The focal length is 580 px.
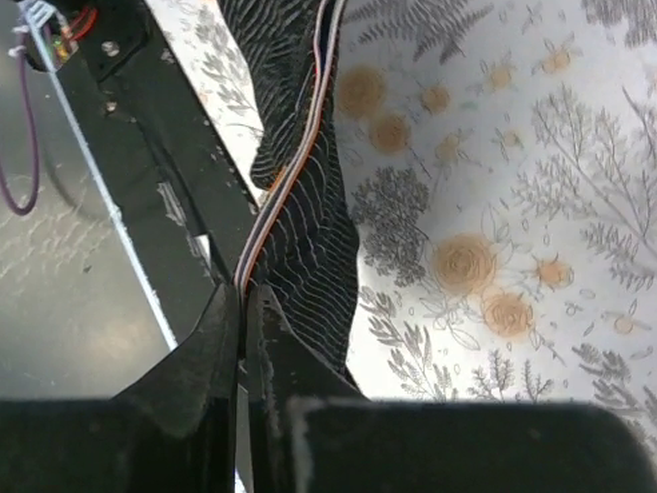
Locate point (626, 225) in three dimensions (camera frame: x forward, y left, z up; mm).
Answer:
(373, -177, 13)

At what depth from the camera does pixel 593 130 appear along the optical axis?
1.247 feet

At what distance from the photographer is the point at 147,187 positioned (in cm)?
50.0

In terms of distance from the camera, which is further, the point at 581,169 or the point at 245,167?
the point at 245,167

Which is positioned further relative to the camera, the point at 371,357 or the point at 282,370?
the point at 371,357

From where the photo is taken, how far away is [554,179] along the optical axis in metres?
0.387

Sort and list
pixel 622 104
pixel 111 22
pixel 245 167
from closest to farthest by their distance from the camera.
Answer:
pixel 622 104
pixel 245 167
pixel 111 22

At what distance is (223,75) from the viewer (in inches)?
18.85

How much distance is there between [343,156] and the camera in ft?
1.435

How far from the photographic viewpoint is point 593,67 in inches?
15.00

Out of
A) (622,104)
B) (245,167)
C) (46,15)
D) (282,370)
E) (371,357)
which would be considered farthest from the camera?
(46,15)

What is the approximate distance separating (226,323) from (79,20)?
0.532 meters

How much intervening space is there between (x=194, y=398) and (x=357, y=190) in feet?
1.199

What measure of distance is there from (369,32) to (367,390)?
26.4cm

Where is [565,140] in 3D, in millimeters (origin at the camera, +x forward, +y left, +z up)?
(386, -148, 67)

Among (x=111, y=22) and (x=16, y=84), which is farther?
(x=16, y=84)

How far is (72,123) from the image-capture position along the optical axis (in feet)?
1.759

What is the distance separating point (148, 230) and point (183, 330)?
0.310 feet

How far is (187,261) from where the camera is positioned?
18.98 inches

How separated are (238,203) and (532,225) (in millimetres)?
219

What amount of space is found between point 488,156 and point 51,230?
40.7cm

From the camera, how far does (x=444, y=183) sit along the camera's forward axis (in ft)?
1.352

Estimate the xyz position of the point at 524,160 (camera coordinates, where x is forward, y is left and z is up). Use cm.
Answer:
(39.4, -12.5, 5.6)
